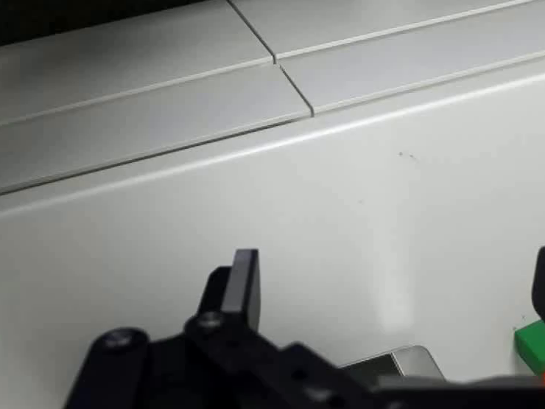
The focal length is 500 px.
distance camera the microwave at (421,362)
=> 52.7 cm.
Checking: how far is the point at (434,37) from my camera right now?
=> 49.5 cm.
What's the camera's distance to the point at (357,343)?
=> 53.8 cm.
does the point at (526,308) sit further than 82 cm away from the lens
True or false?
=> False.
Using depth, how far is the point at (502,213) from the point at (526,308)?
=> 14.0 cm.
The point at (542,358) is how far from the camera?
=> 51.6 cm.
